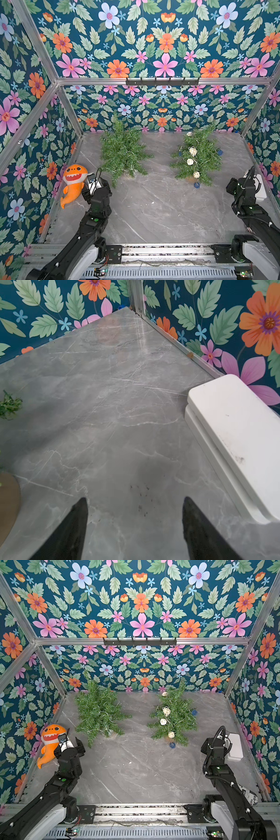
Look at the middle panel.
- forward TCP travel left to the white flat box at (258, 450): 61 mm
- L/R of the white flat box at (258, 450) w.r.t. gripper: right
